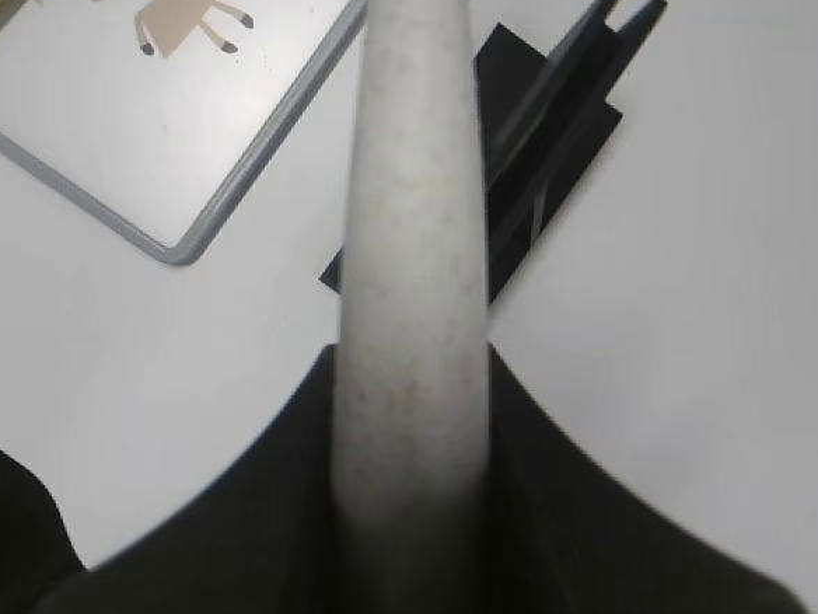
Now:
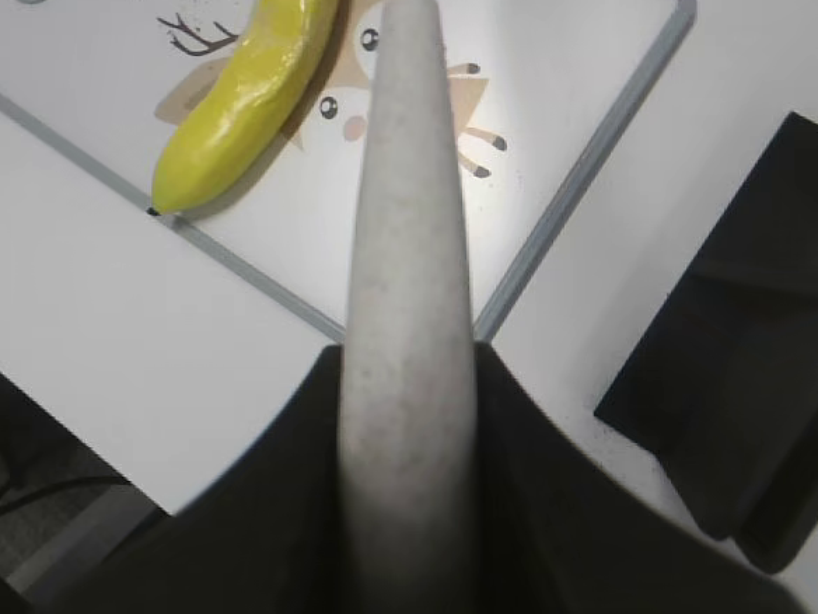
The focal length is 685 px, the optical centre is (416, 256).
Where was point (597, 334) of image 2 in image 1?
[328, 206]
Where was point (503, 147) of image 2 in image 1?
[250, 25]
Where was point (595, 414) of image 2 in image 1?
[320, 279]
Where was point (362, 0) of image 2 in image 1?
out of view
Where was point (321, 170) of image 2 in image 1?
[63, 29]
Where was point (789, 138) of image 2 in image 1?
[494, 44]
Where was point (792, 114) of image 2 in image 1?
[499, 25]
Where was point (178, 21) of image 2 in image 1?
out of view
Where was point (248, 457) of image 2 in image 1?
on the gripper
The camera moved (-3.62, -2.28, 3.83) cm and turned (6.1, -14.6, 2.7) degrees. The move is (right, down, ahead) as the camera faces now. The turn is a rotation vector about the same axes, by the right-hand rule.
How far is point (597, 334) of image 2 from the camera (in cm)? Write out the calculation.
In image 1: (328, 206)
Lens distortion: small
Corrected for the turn = (328, 206) rotated by (-6.1, 14.6, -2.7) degrees = (503, 279)
Shift in x = 503 - 597 = -94 px
Pixels from centre = 503 - 416 = 87 px
Depth = (focal length * move right - pixels from centre * move ahead) / shift = (685 * (-3.62) - 87 * 3.83) / (-94) = (-2479.7 - 333.21) / (-94) = -2812.91 / (-94) = 29.9 cm
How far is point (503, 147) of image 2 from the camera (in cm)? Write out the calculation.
In image 1: (250, 25)
Lens distortion: small
Corrected for the turn = (250, 25) rotated by (-6.1, 14.6, -2.7) degrees = (422, 113)
Shift in x = 422 - 503 = -81 px
Pixels from centre = 422 - 416 = 6 px
Depth = (focal length * move right - pixels from centre * move ahead) / shift = (685 * (-3.62) - 6 * 3.83) / (-81) = (-2479.7 - 22.98) / (-81) = -2502.68 / (-81) = 30.9 cm
